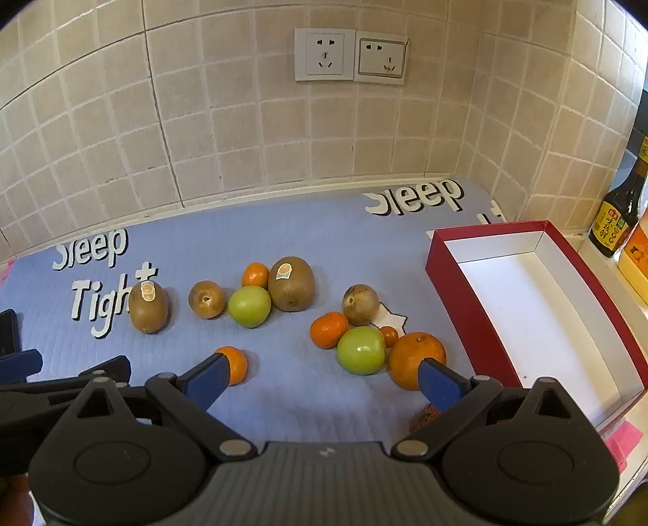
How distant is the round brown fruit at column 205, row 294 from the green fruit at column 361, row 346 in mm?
Around 178 mm

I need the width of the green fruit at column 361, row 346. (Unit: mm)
Around 47 mm

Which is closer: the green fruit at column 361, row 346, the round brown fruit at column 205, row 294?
The green fruit

